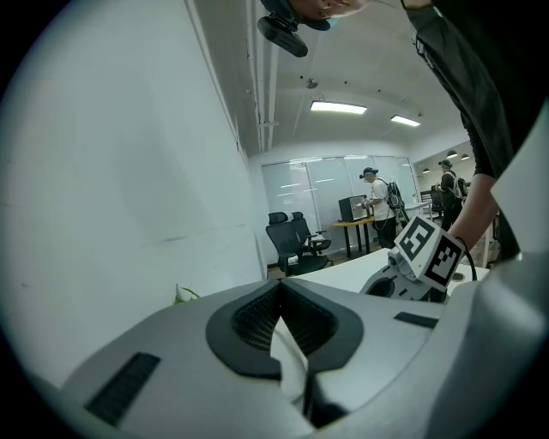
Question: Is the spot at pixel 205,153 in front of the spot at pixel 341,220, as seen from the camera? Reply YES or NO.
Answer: YES

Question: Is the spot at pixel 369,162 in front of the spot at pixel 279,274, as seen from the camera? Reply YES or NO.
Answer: NO

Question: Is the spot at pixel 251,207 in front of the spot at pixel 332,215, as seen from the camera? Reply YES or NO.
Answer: YES

